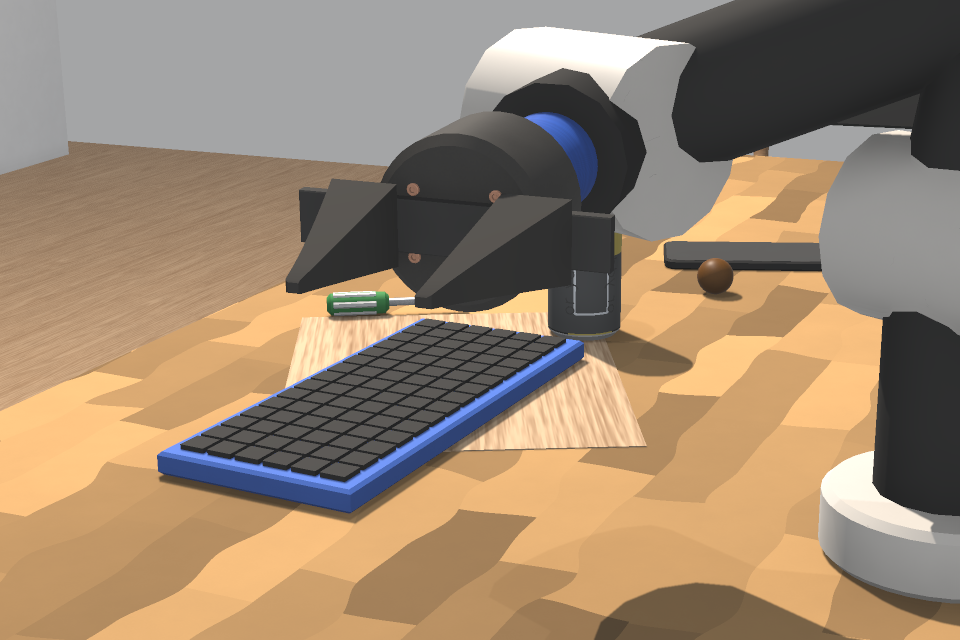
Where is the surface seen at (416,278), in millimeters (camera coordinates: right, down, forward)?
(-25, -16, 623)

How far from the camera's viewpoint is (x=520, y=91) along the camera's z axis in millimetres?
707

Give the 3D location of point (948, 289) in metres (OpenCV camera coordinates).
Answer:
(0.210, -0.014, 0.710)

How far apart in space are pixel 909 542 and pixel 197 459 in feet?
1.281

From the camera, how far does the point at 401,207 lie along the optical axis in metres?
0.609

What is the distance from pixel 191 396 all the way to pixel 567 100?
1.418 feet

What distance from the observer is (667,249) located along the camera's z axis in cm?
137.0

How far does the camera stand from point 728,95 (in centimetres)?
72.8

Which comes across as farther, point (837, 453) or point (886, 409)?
point (837, 453)

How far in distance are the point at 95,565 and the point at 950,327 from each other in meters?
0.430

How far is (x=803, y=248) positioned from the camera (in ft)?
4.487

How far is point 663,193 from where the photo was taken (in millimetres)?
741

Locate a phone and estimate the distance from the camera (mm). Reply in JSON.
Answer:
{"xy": [744, 255], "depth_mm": 1346}

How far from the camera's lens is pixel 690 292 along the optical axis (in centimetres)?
126.7

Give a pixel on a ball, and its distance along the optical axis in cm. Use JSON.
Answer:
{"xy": [715, 276], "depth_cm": 124.4}

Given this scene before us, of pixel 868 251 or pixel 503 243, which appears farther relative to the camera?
pixel 868 251

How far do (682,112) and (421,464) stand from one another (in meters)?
0.282

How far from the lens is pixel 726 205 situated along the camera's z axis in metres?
1.574

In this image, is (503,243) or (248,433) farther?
(248,433)
